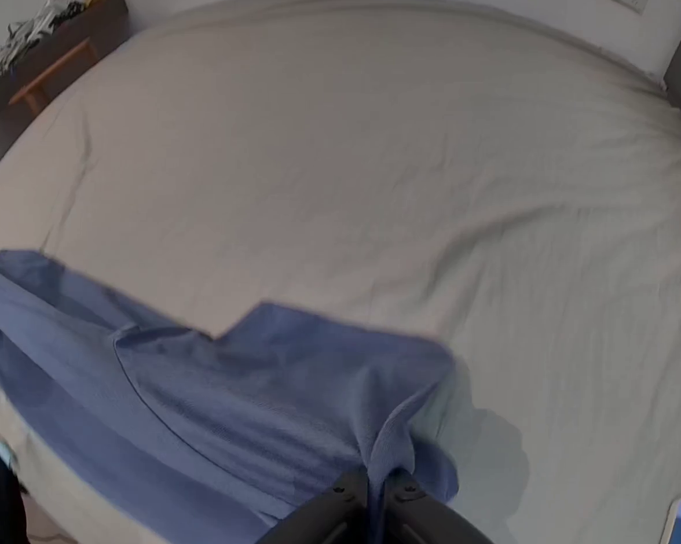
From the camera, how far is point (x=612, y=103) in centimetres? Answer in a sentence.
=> I'd estimate 50.0 cm.
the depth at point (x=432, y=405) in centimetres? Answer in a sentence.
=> Its depth is about 24.3 cm.
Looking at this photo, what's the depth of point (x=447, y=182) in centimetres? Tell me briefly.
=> 36.5 cm.
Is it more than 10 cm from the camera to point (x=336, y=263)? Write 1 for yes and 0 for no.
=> 1
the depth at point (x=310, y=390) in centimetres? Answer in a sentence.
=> I'd estimate 24.3 cm.
